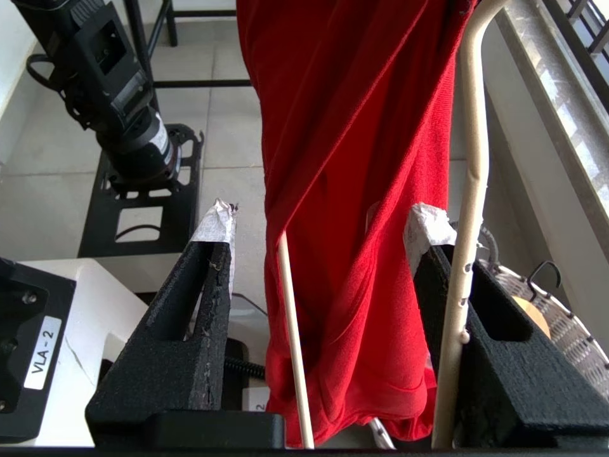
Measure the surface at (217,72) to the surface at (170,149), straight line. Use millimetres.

978mm

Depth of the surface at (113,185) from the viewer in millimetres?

580mm

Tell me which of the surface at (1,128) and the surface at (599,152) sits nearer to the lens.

the surface at (599,152)

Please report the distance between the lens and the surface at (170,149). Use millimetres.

588mm

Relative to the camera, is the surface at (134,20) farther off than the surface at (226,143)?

no

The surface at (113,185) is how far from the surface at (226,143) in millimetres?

734mm

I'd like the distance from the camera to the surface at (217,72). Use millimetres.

1452mm

